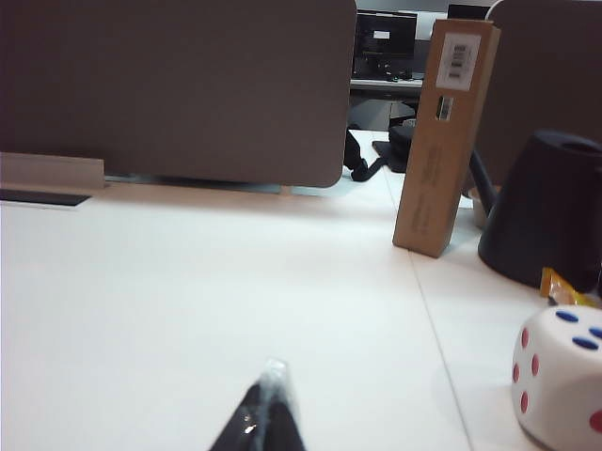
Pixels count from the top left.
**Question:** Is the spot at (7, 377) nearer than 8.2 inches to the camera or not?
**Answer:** No

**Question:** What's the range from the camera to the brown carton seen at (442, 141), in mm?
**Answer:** 529 millimetres

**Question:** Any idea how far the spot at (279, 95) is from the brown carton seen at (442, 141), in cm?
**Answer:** 29.1 centimetres

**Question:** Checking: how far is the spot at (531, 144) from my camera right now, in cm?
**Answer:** 51.2 centimetres

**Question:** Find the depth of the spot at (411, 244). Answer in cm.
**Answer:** 59.0 centimetres

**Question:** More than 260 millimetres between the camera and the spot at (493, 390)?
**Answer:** Yes

